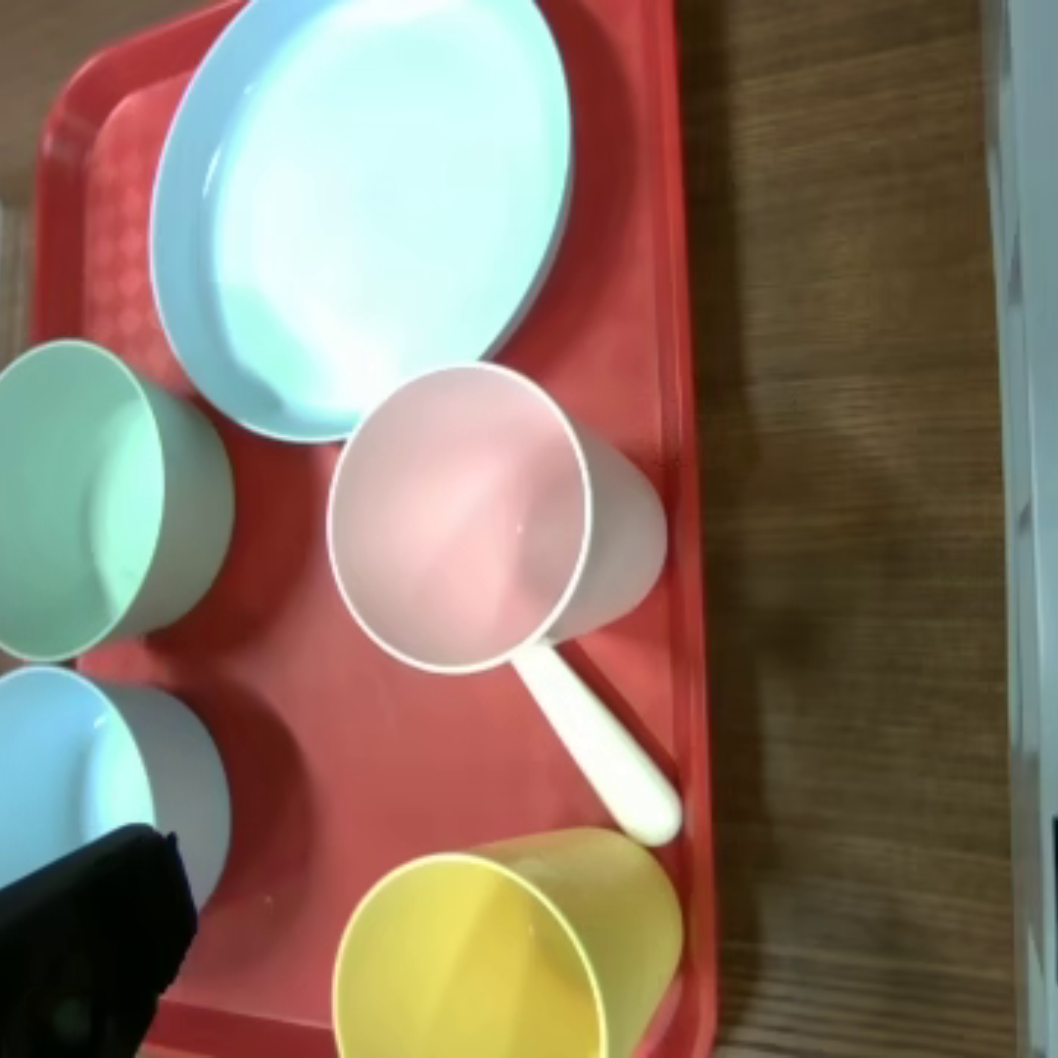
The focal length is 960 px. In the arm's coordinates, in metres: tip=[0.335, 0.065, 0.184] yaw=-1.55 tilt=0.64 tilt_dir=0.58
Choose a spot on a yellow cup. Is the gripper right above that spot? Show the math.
Yellow cup: pixel (506, 956)
Spot straight below the gripper: (875, 710)
Error right in the image: about -0.109 m
Error up in the image: about -0.077 m
Image right, in the arm's axes = (cos(yaw), sin(yaw)) = (cos(-1.55), sin(-1.55)) = (0.021, -1.000)
Image up, in the arm's axes = (-sin(yaw), cos(yaw)) = (1.000, 0.021)
Move = error right * image right + error up * image up = -0.109 * (0.021, -1.000) + (-0.077) * (1.000, 0.021) = (-0.079, 0.107) m
Goal = tip + move = (0.335, 0.065) + (-0.079, 0.107) = (0.256, 0.172) m
Length of the move = sqrt((-0.079)^2 + 0.107^2) = 0.133 m
Lined up (within 0.02 m)? 0.133 >= 0.02, so no
